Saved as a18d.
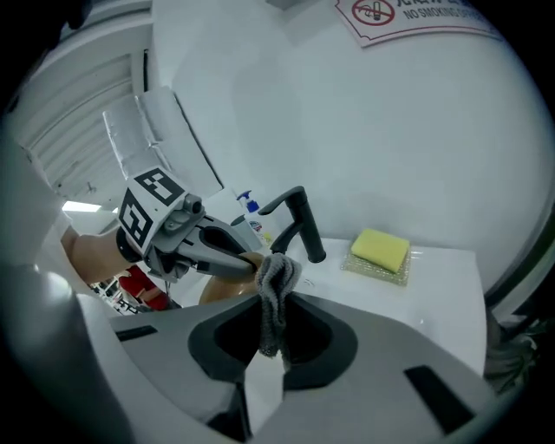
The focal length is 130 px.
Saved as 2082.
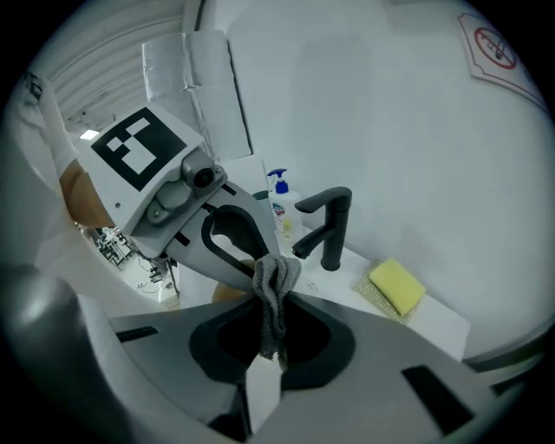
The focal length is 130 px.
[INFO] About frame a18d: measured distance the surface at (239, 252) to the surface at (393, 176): 29.3 centimetres
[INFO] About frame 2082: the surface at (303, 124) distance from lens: 28.2 centimetres
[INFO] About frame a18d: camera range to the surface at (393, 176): 18.0 centimetres
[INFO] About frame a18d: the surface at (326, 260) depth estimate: 29.3 centimetres
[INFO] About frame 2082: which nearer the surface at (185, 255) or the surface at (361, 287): the surface at (185, 255)
